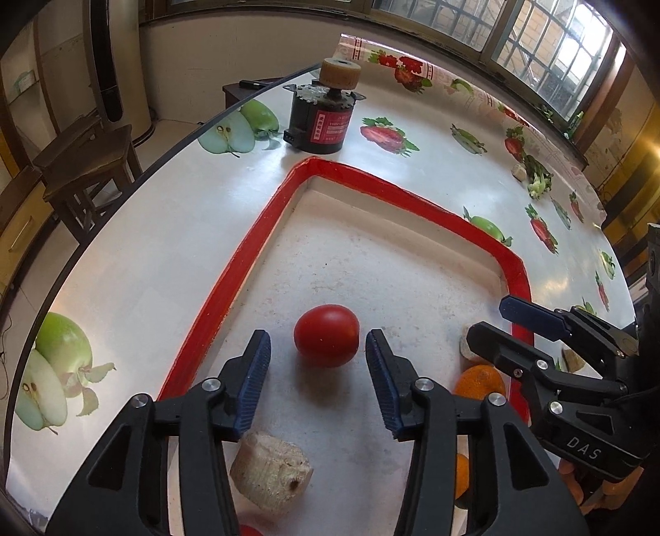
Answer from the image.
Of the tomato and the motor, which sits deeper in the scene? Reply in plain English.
I think the motor.
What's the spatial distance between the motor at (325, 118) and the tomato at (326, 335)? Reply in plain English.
Around 7.1 inches, point to point.
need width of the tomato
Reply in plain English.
My estimate is 1.3 inches.
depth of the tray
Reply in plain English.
The tray sits about 4.7 inches away.
